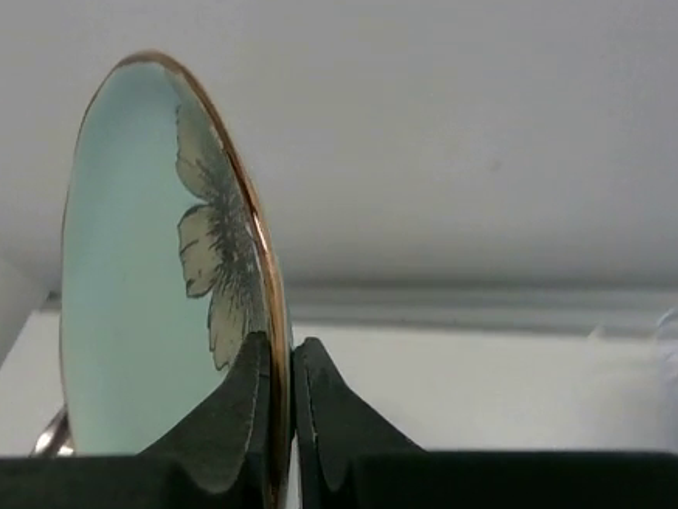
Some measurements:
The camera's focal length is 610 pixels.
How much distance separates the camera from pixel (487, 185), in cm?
approximately 51.6 cm
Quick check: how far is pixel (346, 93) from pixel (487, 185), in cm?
approximately 14.2 cm
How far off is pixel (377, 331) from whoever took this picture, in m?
approximately 0.614 m
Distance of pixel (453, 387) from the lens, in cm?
approximately 54.9 cm
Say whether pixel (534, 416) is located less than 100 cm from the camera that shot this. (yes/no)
yes
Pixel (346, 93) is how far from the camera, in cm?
approximately 47.4 cm
